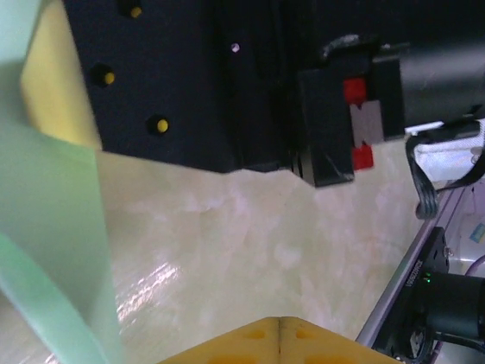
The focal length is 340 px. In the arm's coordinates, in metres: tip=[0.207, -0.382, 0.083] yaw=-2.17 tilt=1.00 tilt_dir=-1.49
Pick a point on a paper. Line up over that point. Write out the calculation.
Paper: at (53, 259)
Spot straight below the gripper: (152, 283)
Gap right in the image ≈ -0.037 m
Gap up in the image ≈ 0.012 m
Image right, in the arm's axes = (cos(yaw), sin(yaw)) = (cos(-2.17), sin(-2.17)) = (-0.564, -0.826)
Image up, in the arm's axes = (-sin(yaw), cos(yaw)) = (0.826, -0.564)
Move = gap right × image right + gap up × image up = -0.037 × (-0.564, -0.826) + 0.012 × (0.826, -0.564) = (0.031, 0.024) m
Goal = tip + move = (0.207, -0.382) + (0.031, 0.024) = (0.238, -0.358) m
Length of the move = √(0.031² + 0.024²) = 0.039 m
Lined up before the move (within 0.02 m)? 0.039 ≥ 0.02, so no
